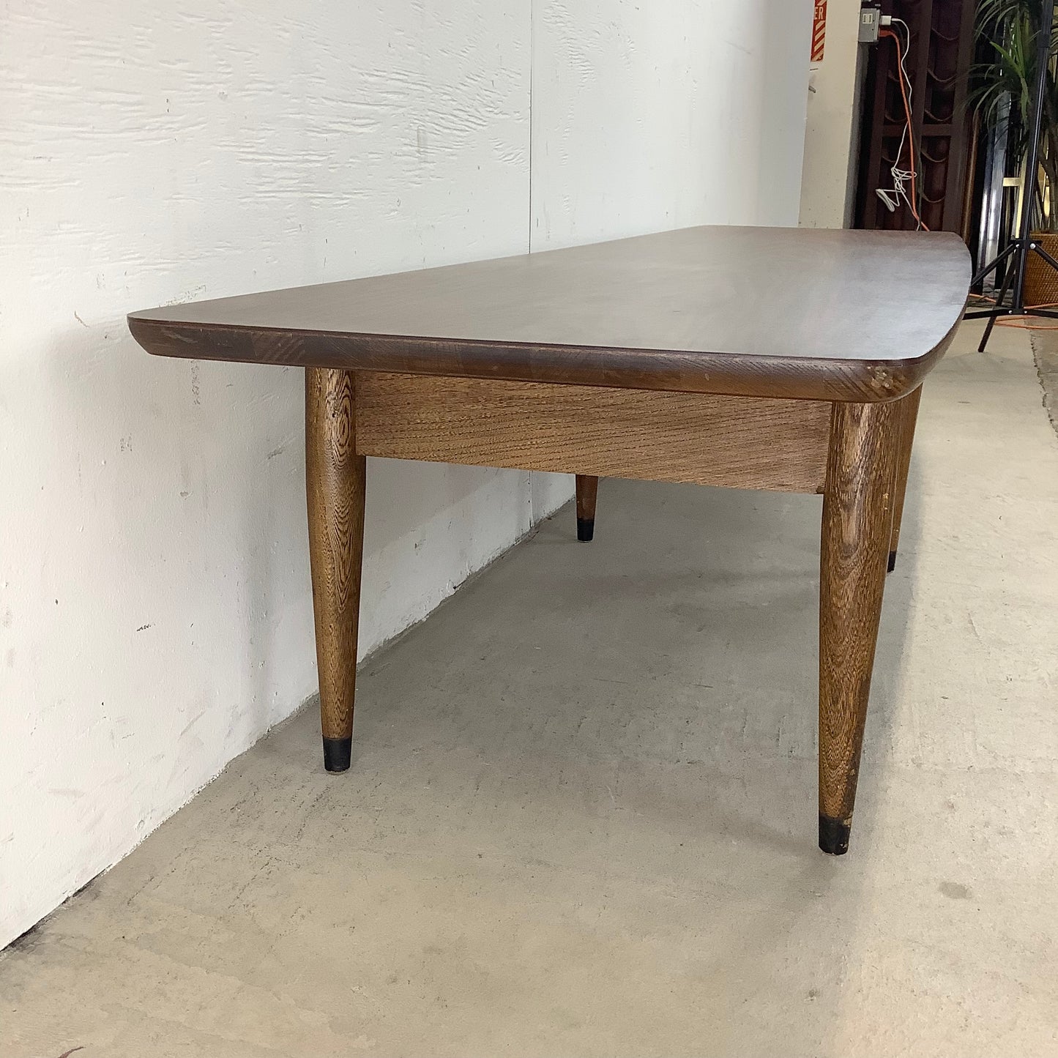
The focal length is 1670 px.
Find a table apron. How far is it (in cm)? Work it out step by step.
Pixel: (597, 430)
Edges: (356, 414), (825, 447)
Span in the image = √((825 - 356)² + (447 - 414)²) = 470 px
Actual span ≈ 31.9 cm
Depth = focal length × actual span / span in the image = 1670 × 31.9 / 470 = 113.3 cm
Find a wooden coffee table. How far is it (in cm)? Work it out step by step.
Pixel: (624, 405)
Edges: (135, 335), (917, 411)
Span in the image = √((917 - 135)² + (411 - 335)²) = 786 px
Actual span ≈ 53.1 cm
Depth = focal length × actual span / span in the image = 1670 × 53.1 / 786 = 112.8 cm
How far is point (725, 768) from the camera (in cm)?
132.8
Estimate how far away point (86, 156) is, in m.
1.091
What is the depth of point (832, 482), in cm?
109.1
